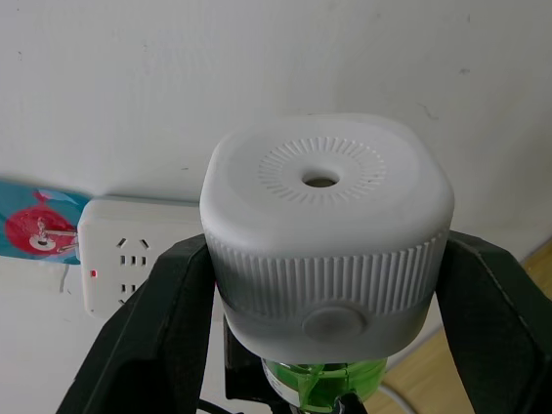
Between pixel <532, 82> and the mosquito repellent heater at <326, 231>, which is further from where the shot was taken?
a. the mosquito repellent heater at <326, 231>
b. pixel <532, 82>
b

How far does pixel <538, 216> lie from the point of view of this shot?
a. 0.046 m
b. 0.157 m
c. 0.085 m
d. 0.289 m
d

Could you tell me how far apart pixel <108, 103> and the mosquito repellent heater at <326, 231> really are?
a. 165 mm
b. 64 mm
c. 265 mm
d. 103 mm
a

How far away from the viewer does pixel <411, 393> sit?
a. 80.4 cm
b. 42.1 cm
b

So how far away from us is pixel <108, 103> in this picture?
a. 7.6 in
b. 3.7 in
a

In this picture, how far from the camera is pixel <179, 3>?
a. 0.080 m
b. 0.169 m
b

